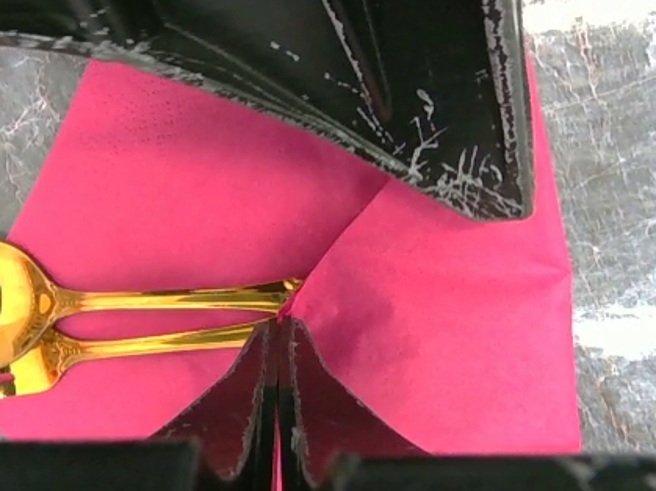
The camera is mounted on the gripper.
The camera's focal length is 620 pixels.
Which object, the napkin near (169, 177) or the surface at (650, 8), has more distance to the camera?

the napkin near (169, 177)

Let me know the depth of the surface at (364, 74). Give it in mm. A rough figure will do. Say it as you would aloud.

one hundred four millimetres

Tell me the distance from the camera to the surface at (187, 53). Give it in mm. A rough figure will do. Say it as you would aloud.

one hundred three millimetres

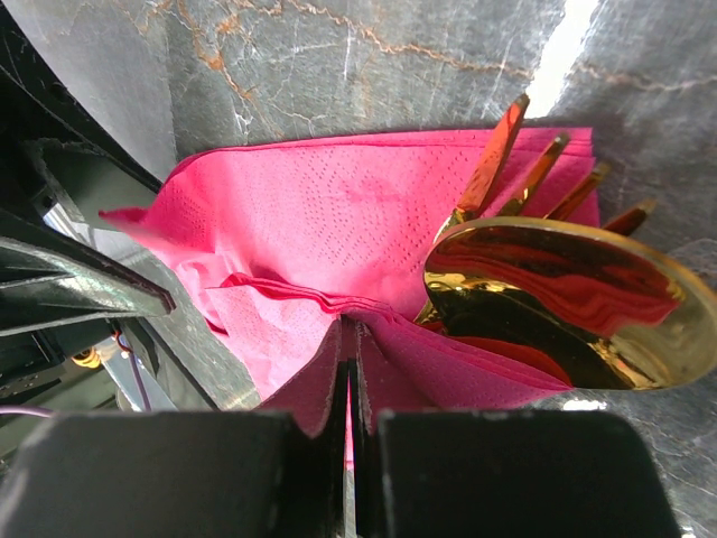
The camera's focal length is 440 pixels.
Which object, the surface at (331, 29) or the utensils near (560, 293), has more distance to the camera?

the surface at (331, 29)

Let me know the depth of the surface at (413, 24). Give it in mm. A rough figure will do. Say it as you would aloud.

eighty-seven millimetres

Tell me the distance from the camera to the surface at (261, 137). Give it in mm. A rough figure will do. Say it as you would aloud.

one hundred forty-two millimetres

